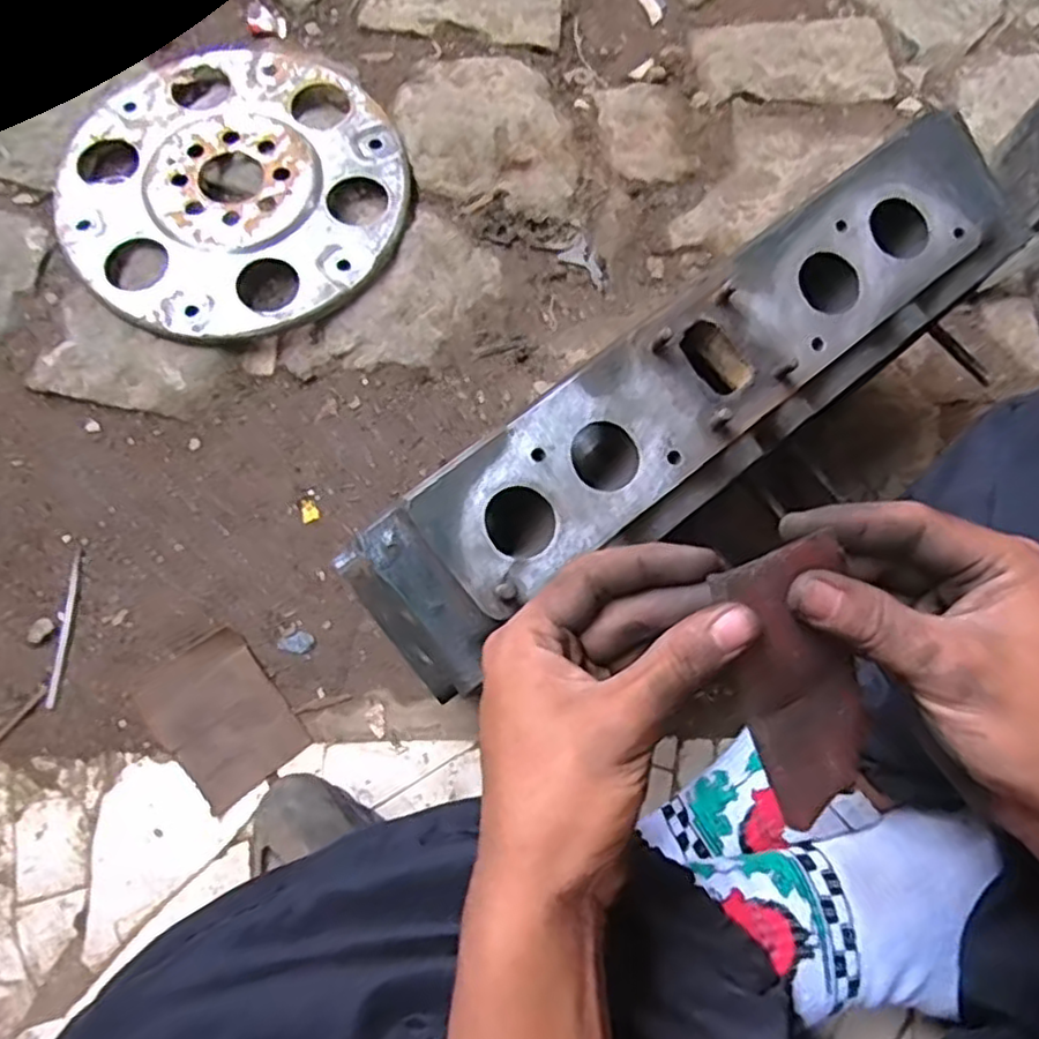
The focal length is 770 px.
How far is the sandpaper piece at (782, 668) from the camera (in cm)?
29.7
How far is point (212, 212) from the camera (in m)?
0.59
